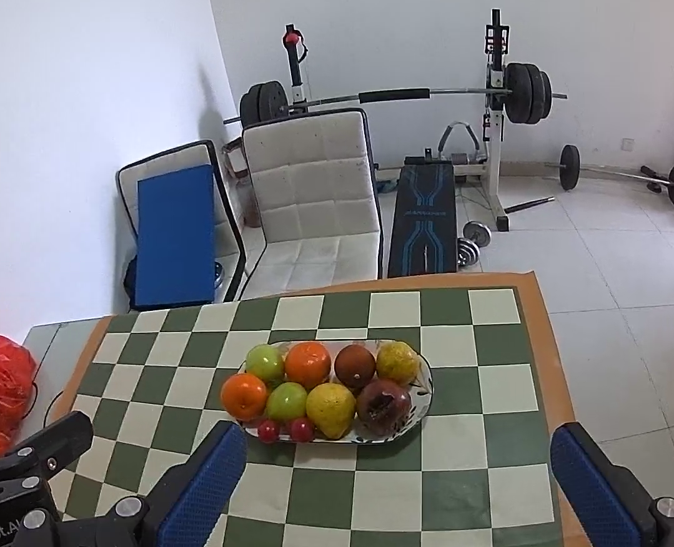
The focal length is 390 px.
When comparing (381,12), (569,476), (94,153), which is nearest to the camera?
(569,476)

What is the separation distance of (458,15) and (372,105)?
735mm

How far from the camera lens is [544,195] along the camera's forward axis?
2070 millimetres

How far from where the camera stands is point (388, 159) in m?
2.302

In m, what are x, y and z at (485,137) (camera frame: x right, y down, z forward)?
(0.783, -0.769, 1.917)

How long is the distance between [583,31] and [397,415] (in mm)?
2364

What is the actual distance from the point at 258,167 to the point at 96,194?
23.20 inches

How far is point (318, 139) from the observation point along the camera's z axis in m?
1.135

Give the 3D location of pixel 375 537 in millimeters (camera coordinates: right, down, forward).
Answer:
(34, 292, 354)

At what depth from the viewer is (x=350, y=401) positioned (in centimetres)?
43.9

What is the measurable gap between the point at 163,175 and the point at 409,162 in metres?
1.392

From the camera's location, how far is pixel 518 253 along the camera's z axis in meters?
1.709

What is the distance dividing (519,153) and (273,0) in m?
1.783

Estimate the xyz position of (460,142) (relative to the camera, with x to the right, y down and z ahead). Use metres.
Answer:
(0.704, -0.796, 2.121)

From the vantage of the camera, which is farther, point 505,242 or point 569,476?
point 505,242

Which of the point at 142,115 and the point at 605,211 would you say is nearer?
the point at 142,115

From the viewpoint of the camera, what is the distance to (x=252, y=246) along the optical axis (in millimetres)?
1420

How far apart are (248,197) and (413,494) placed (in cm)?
215.1

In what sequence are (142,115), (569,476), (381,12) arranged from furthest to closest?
1. (381,12)
2. (142,115)
3. (569,476)

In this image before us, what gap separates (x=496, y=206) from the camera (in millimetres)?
1978

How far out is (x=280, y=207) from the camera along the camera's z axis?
1280 mm

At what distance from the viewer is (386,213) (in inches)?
81.47

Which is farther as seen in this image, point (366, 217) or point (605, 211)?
point (605, 211)
